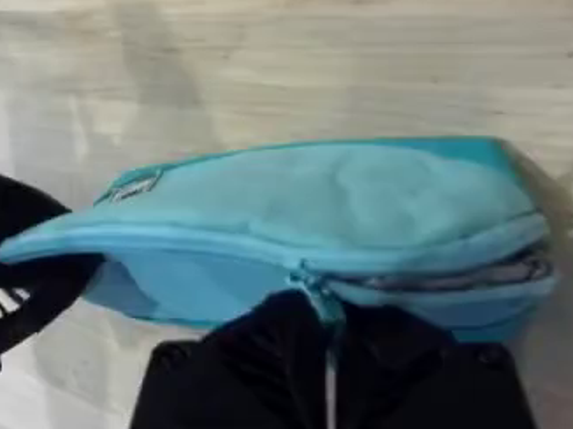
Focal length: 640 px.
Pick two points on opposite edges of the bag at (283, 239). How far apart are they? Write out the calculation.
Actual span ~ 19.8 cm
Edges: (11, 239), (545, 239)
Apparent span = 545 - 11 = 534 px
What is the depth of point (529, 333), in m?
0.248
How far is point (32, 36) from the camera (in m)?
0.388
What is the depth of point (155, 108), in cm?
34.0
